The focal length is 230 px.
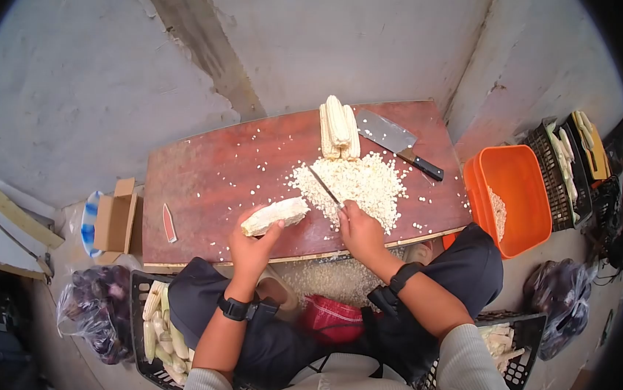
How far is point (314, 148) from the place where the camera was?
1.899ft

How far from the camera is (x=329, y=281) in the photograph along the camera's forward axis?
29.23 inches

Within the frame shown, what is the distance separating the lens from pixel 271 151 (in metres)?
0.587

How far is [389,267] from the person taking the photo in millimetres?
376

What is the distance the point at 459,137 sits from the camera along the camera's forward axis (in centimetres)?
61.8

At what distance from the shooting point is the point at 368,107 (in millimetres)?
613

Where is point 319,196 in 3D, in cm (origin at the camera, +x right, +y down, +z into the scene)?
(1.8, 0.4, 53.7)

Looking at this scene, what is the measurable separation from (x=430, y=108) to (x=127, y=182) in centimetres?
119.1

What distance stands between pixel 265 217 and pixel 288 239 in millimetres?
200

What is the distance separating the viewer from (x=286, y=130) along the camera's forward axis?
60.3 cm

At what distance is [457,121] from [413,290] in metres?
0.600

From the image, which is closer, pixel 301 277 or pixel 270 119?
pixel 270 119

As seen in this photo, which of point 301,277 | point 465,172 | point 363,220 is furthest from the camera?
point 301,277

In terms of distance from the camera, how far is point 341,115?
1.682 ft

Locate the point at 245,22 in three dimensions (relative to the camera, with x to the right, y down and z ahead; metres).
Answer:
(-0.125, -0.353, 0.342)

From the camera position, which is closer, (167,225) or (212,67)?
(212,67)

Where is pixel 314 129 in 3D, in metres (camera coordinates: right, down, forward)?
(0.010, -0.178, 0.595)

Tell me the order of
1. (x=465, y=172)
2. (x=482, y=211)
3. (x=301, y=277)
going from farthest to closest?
(x=301, y=277)
(x=465, y=172)
(x=482, y=211)

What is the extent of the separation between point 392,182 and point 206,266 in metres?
0.496

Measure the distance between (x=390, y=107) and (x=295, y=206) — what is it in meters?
0.439

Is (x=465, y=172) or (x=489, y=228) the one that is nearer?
(x=489, y=228)

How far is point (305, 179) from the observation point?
554 millimetres

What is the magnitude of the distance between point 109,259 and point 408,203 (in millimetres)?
1143
